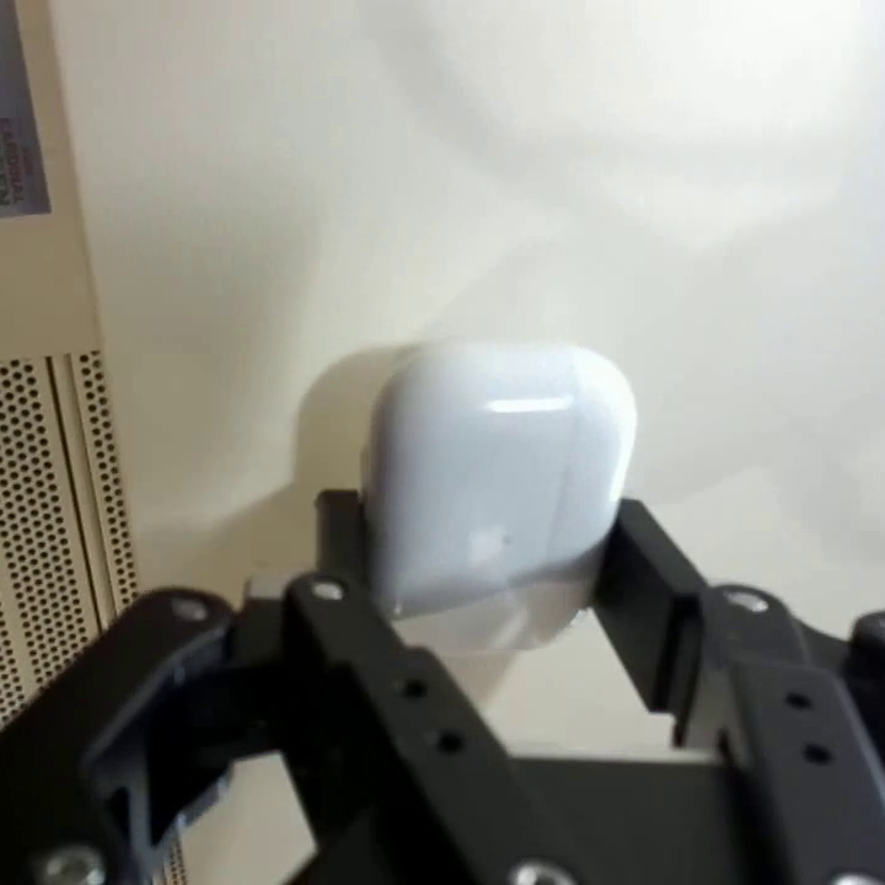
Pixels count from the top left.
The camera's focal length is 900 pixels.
* **the airpod case width:** 4 centimetres
* **the airpod case z-depth:** 15 centimetres
